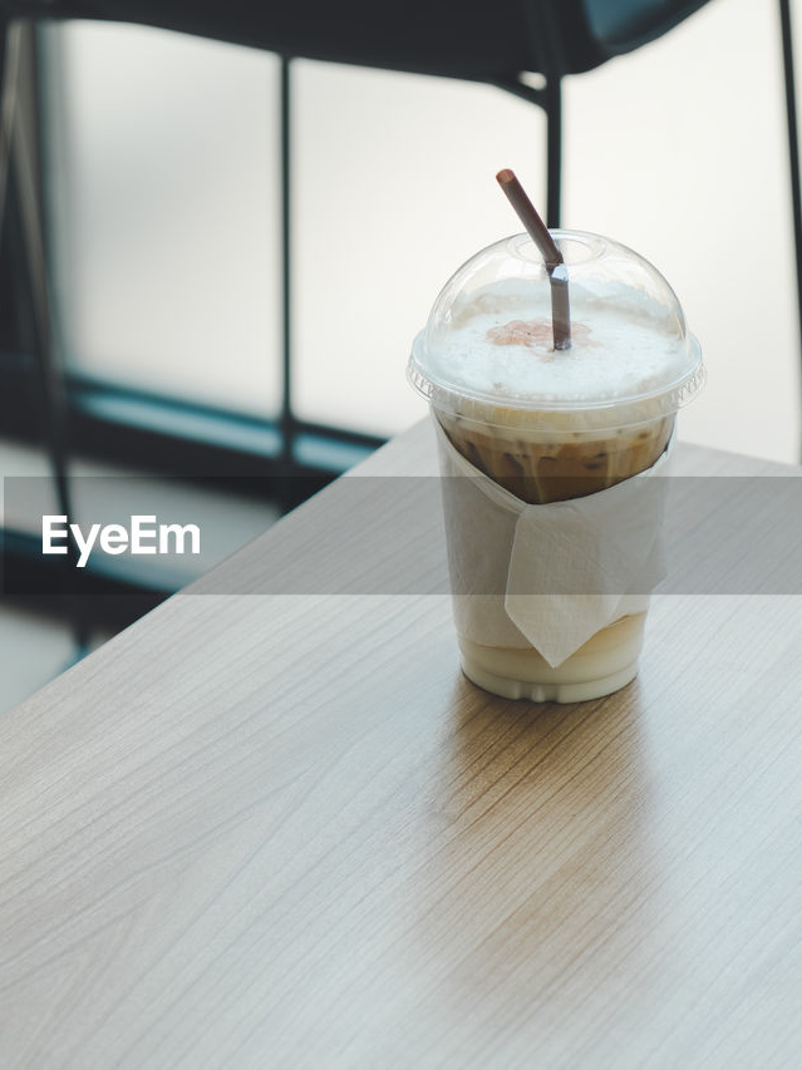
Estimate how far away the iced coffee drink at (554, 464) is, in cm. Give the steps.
Edge pixels: (525, 234), (608, 695)
Physical size: about 15.8 cm
Size in the image = sqrt((608 - 525)^2 + (695 - 234)^2) = 468 px
Focal length: about 3530 px
Distance = focal length * physical size / size in the image = 3530 * 15.8 / 468 = 119.2 cm
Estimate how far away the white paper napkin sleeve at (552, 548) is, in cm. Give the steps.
Edge pixels: (460, 635), (668, 453)
Physical size: about 9.4 cm
Size in the image = sqrt((668 - 460)^2 + (635 - 453)^2) = 276 px
Distance = focal length * physical size / size in the image = 3530 * 9.4 / 276 = 120.2 cm
